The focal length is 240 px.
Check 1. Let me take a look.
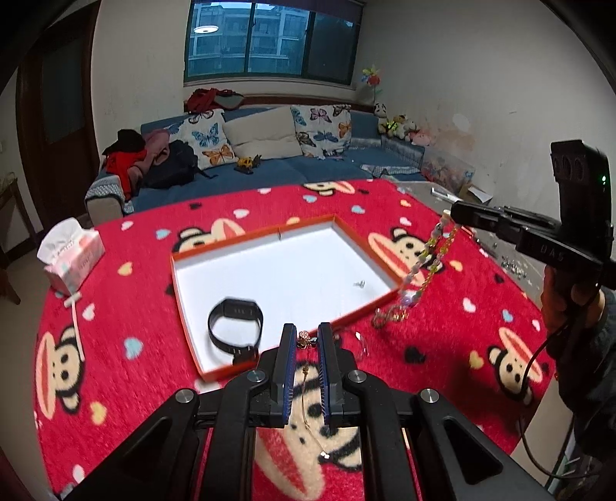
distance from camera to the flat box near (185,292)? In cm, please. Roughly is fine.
30 cm
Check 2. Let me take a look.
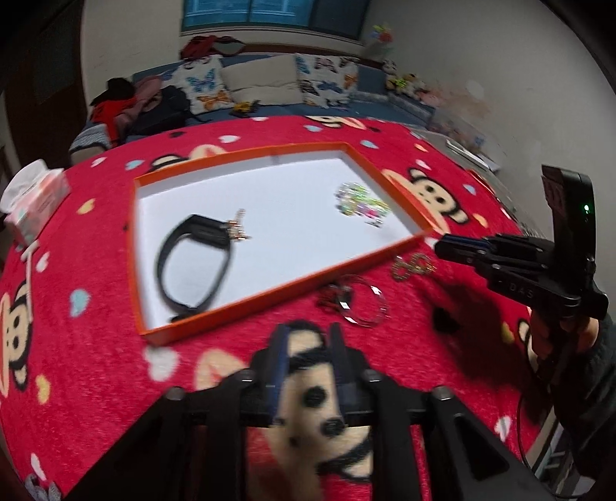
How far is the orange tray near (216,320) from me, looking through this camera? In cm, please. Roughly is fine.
16 cm
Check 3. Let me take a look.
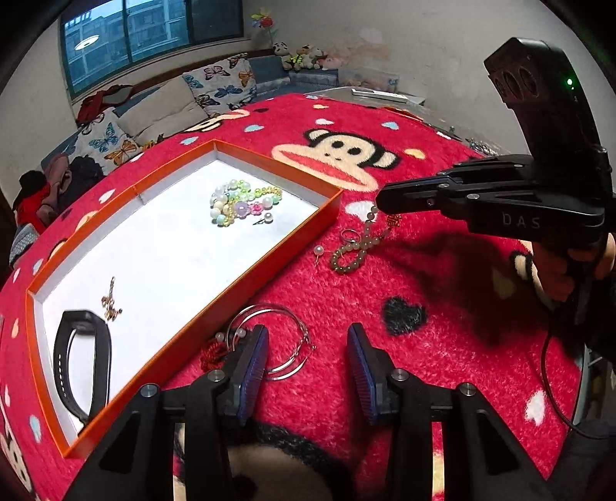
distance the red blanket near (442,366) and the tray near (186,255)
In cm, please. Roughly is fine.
21 cm
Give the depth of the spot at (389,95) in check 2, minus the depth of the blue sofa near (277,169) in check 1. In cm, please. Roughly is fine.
33 cm
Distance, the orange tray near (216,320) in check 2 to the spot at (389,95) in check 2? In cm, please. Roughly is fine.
257 cm
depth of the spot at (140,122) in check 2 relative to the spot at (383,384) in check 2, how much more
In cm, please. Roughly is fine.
80 cm
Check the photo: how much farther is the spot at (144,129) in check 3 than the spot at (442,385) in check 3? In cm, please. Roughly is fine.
99 cm
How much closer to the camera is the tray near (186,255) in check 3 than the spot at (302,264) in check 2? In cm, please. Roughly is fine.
4 cm
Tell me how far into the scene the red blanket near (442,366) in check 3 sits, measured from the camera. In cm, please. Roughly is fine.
13 cm
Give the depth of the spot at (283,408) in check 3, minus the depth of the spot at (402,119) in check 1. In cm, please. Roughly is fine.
-185 cm
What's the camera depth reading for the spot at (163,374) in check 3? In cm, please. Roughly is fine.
11 cm
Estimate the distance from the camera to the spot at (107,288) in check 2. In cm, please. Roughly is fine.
16 cm
